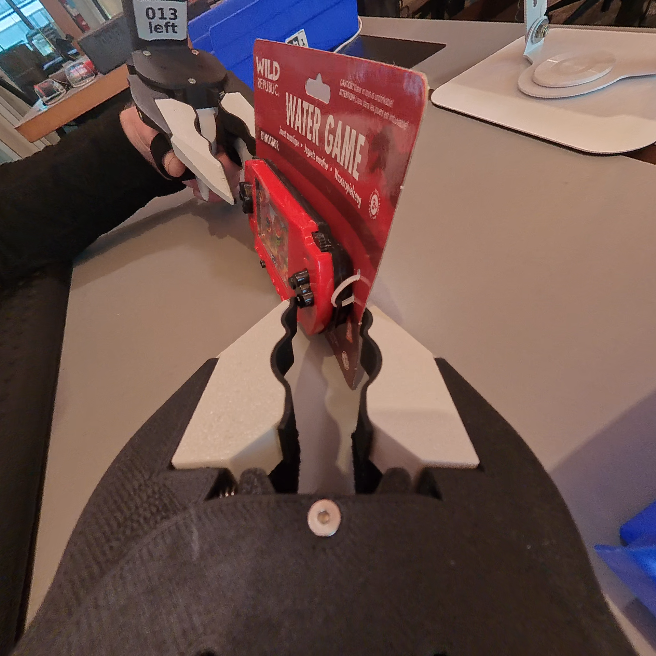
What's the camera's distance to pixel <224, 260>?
Approx. 28.9 cm.
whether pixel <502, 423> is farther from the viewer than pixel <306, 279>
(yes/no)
No.
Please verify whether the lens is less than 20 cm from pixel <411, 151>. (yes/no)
Yes.
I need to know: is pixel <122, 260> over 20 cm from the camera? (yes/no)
Yes.
